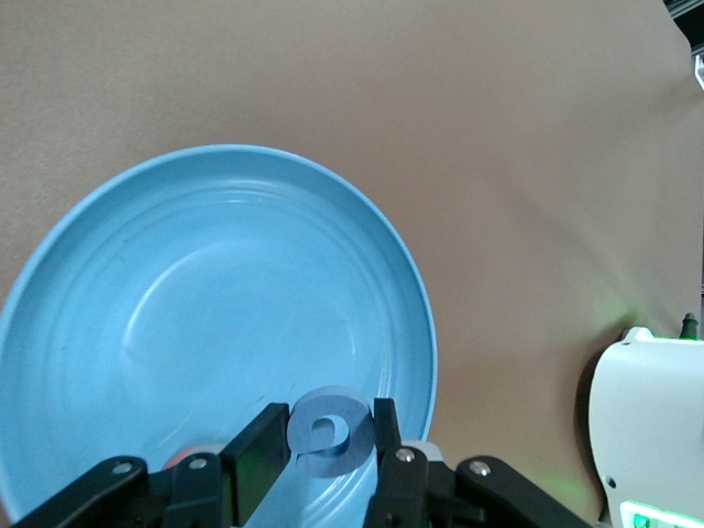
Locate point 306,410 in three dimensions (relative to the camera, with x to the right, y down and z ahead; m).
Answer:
(-0.016, 0.049, 0.145)

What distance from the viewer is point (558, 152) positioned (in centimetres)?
40.5

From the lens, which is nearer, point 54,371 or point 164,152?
point 54,371

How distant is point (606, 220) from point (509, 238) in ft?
0.564

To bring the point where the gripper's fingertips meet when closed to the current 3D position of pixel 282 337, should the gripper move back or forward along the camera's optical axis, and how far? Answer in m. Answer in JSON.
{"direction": "forward", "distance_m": 0.051}

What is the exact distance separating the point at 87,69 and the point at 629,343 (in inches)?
18.61

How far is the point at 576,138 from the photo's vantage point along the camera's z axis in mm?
431

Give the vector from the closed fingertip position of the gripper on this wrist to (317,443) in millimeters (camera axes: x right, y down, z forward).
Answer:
(-2, 2, -17)

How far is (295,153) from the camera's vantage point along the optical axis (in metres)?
0.241

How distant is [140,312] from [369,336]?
0.393 feet

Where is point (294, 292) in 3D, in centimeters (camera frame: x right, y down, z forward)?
(-3.1, 1.4, 22.3)

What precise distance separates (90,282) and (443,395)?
8.30 inches

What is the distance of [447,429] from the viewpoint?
0.899 ft

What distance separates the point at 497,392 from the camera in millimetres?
307

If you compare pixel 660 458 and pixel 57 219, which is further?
pixel 660 458

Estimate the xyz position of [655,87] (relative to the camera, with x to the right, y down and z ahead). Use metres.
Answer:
(0.413, -0.245, 0.579)

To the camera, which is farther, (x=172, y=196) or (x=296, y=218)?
(x=296, y=218)

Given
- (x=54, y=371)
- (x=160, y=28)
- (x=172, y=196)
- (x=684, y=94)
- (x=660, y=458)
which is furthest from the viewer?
(x=684, y=94)

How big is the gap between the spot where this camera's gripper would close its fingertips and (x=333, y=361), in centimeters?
6.5

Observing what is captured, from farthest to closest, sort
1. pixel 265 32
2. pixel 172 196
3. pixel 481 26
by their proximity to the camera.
pixel 481 26 → pixel 265 32 → pixel 172 196

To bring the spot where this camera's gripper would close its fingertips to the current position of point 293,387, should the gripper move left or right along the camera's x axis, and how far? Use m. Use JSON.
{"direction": "left", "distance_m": 0.020}

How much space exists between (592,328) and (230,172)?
357 millimetres

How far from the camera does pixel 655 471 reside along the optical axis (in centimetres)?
31.9

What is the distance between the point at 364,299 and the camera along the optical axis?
0.802 ft

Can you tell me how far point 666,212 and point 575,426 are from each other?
34.3cm

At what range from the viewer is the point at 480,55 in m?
0.355

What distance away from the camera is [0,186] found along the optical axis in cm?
16.4
